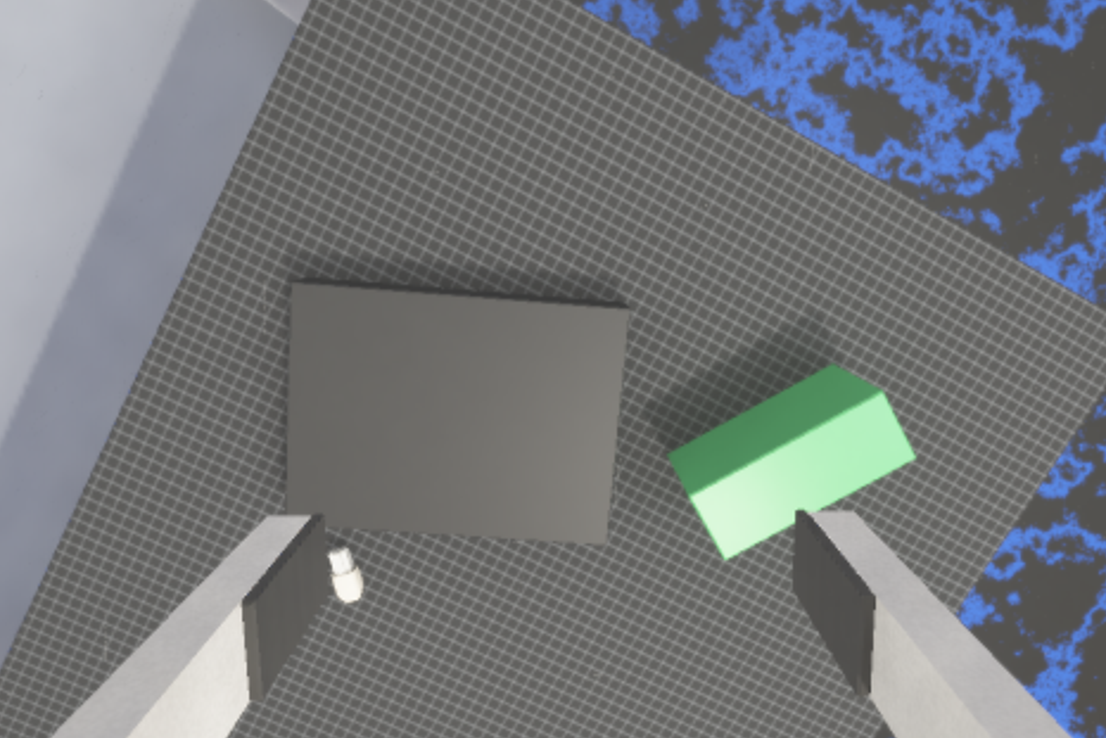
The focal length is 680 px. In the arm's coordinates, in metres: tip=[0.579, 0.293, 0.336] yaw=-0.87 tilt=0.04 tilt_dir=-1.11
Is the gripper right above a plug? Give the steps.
Plug: pixel (345, 575)
Spot straight below the gripper: (546, 321)
Offset right in the picture ≈ -0.141 m
Offset up in the picture ≈ -0.177 m
Picture right, in the arm's axes = (cos(yaw), sin(yaw)) = (cos(-0.87), sin(-0.87)) = (0.645, -0.764)
Picture up, in the arm's axes = (-sin(yaw), cos(yaw)) = (0.764, 0.645)
Move = offset right · picture right + offset up · picture up = -0.141 · (0.645, -0.764) + (-0.177) · (0.764, 0.645) = (-0.226, -0.006) m
Target = tip + move = (0.579, 0.293) + (-0.226, -0.006) = (0.353, 0.287) m
Distance to move = √((-0.226)² + (-0.006)²) = 0.226 m
Lined up (within 0.02 m)? 0.226 ≥ 0.02, so no
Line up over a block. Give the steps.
Block: pixel (789, 456)
Spot straight below the gripper: (546, 321)
Offset right in the picture ≈ 0.142 m
Offset up in the picture ≈ -0.078 m
Picture right, in the arm's axes = (cos(yaw), sin(yaw)) = (cos(-0.87), sin(-0.87)) = (0.645, -0.764)
Picture up, in the arm's axes = (-sin(yaw), cos(yaw)) = (0.764, 0.645)
Move = offset right · picture right + offset up · picture up = 0.142 · (0.645, -0.764) + (-0.078) · (0.764, 0.645) = (0.032, -0.159) m
Target = tip + move = (0.579, 0.293) + (0.032, -0.159) = (0.611, 0.134) m
Distance to move = √(0.032² + (-0.159)²) = 0.162 m
Lined up already (within 0.02 m)? 0.162 ≥ 0.02, so no
